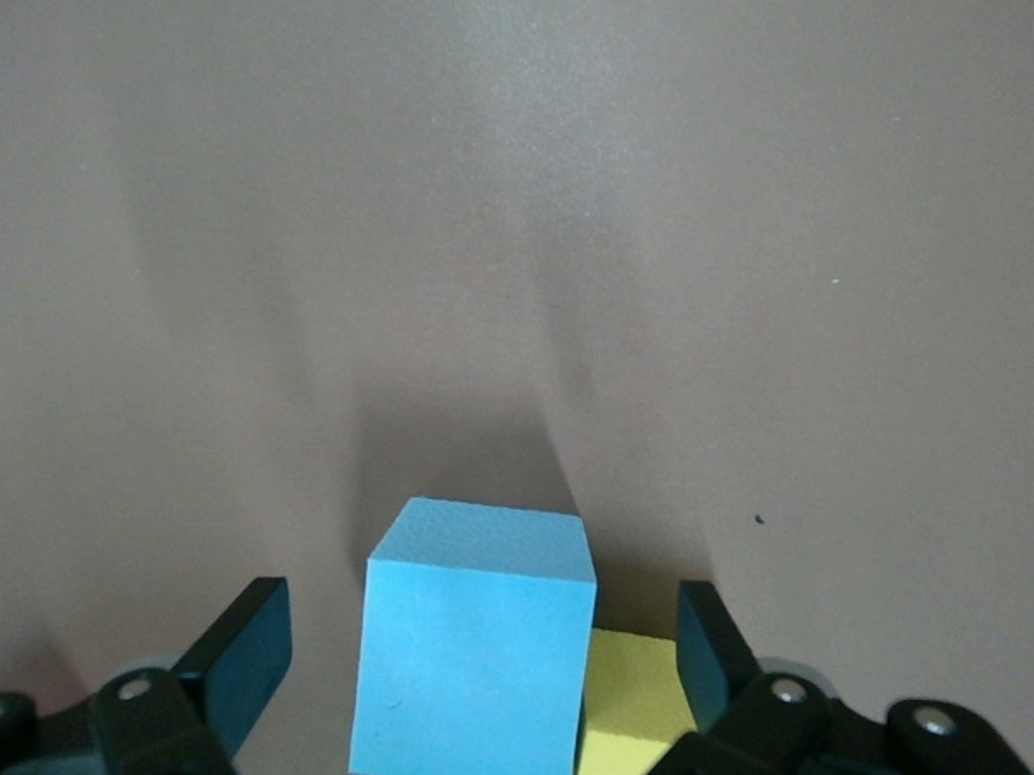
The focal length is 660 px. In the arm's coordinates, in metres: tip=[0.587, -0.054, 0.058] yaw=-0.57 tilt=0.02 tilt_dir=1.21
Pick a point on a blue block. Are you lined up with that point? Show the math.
Blue block: pixel (477, 639)
Going straight down, the gripper lands at: (484, 617)
Gap right in the image ≈ -0.001 m
Gap up in the image ≈ -0.006 m
Image right, in the arm's axes = (cos(yaw), sin(yaw)) = (cos(-0.57), sin(-0.57)) = (0.842, -0.540)
Image up, in the arm's axes = (-sin(yaw), cos(yaw)) = (0.540, 0.842)
Move = gap right × image right + gap up × image up = -0.001 × (0.842, -0.540) + (-0.006) × (0.540, 0.842) = (-0.004, -0.005) m
New position = tip + move = (0.587, -0.054) + (-0.004, -0.005) = (0.583, -0.059) m
Distance to move = √((-0.004)² + (-0.005)²) = 0.006 m
Lined up (within 0.02 m)? 0.006 < 0.02, so yes
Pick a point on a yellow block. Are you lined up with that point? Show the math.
Yellow block: pixel (632, 716)
Going straight down, the gripper lands at: (484, 617)
Gap right in the image ≈ 0.040 m
Gap up in the image ≈ -0.037 m
Image right, in the arm's axes = (cos(yaw), sin(yaw)) = (cos(-0.57), sin(-0.57)) = (0.842, -0.540)
Image up, in the arm's axes = (-sin(yaw), cos(yaw)) = (0.540, 0.842)
Move = gap right × image right + gap up × image up = 0.040 × (0.842, -0.540) + (-0.037) × (0.540, 0.842) = (0.014, -0.053) m
New position = tip + move = (0.587, -0.054) + (0.014, -0.053) = (0.601, -0.107) m
Distance to move = √(0.014² + (-0.053)²) = 0.055 m
Lined up (within 0.02 m)? 0.055 ≥ 0.02, so no
